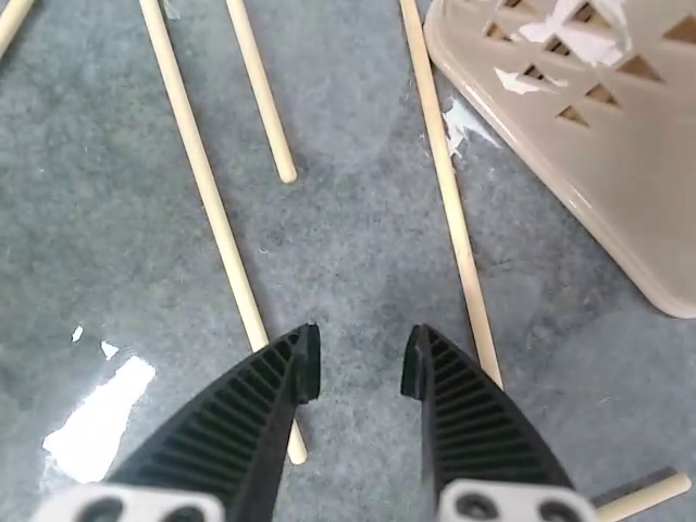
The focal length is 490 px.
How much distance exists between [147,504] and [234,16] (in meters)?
0.160

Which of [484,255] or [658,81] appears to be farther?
[484,255]

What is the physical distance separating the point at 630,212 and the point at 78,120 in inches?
7.33

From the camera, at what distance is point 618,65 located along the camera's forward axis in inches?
4.39

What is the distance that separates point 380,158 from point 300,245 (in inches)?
1.65

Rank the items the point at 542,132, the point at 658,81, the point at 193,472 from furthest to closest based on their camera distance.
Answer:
the point at 542,132 > the point at 658,81 > the point at 193,472

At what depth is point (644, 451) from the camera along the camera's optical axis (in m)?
0.173

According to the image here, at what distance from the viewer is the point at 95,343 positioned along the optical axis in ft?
0.555

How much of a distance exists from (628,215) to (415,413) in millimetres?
95

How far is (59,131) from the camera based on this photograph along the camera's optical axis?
17.2 centimetres

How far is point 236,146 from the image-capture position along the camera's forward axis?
6.83 inches

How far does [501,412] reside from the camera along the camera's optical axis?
0.329ft

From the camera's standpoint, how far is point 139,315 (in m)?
0.170

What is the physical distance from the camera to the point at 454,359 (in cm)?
12.0

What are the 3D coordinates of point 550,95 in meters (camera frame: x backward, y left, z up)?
(-0.141, -0.055, 0.048)

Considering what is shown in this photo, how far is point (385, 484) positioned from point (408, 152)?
11.6 centimetres

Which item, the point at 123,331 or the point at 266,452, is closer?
the point at 266,452

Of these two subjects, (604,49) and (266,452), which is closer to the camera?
(266,452)

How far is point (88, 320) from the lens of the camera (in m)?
0.169

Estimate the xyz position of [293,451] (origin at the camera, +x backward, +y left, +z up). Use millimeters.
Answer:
(-168, 23, -65)

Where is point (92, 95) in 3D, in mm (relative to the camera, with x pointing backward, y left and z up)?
(-173, 93, 58)

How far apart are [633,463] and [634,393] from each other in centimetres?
2.5

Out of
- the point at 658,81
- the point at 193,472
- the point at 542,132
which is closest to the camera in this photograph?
the point at 193,472
